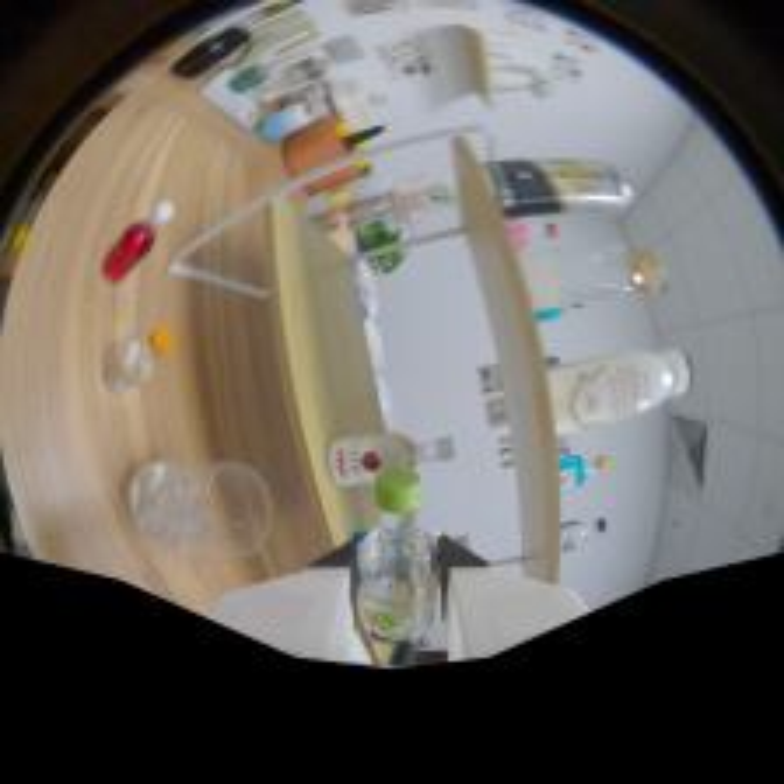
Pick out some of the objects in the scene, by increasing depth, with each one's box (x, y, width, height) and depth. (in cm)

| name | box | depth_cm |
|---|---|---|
| clear glass cup | [130, 462, 143, 94] | 13.9 |
| white bottle | [546, 350, 144, 88] | 17.3 |
| black and yellow bottle | [486, 161, 148, 56] | 17.6 |
| wooden shelf | [452, 140, 108, 444] | 19.4 |
| white bottle | [326, 434, 129, 52] | 22.5 |
| wooden shelf | [270, 200, 115, 346] | 26.9 |
| small blue bottle | [560, 455, 49, 35] | 28.0 |
| white bottle | [560, 518, 46, 35] | 28.4 |
| orange container | [284, 116, 76, 76] | 50.5 |
| green plant | [357, 220, 49, 53] | 130.8 |

